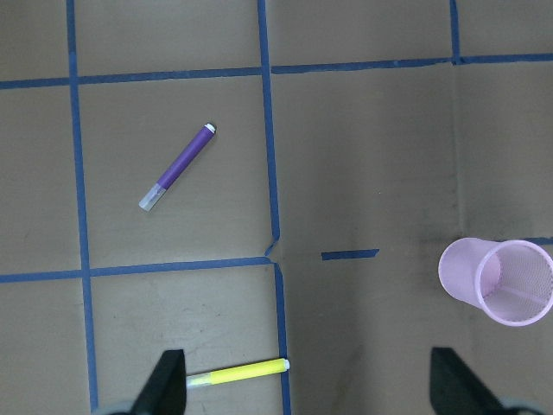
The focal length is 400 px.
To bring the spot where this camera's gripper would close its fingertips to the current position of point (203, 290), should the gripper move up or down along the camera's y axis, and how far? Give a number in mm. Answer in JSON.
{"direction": "down", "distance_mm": 47}

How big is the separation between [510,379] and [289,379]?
0.29 m

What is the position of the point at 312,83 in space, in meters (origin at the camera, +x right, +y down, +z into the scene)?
(0.041, -0.157, 0.508)

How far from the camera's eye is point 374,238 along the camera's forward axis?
1.671 feet

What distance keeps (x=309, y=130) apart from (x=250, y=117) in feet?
0.25

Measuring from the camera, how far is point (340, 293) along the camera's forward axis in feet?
1.67

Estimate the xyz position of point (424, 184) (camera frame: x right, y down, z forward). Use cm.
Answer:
(18.5, -2.9, 51.2)

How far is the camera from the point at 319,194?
0.51 m

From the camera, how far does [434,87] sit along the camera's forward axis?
51.3cm

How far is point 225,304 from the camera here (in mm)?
503

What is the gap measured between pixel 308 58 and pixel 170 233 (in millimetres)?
281

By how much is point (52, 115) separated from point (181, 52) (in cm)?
17.9

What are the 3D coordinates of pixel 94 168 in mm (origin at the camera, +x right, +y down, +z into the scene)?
(-231, -49, 499)

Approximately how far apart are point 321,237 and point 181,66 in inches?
10.98

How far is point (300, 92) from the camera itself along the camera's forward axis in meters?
0.51

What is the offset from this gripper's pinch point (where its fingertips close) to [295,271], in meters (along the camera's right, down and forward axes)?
(0.008, 0.022, 0.346)

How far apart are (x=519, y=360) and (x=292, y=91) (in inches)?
17.90

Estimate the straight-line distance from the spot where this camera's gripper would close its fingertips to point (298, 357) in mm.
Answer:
370

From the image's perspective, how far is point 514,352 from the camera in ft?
1.69

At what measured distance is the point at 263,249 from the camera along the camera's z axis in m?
0.51

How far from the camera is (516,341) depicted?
20.27 inches

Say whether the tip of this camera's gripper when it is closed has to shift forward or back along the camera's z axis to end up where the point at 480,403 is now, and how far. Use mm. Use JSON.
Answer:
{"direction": "back", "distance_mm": 50}
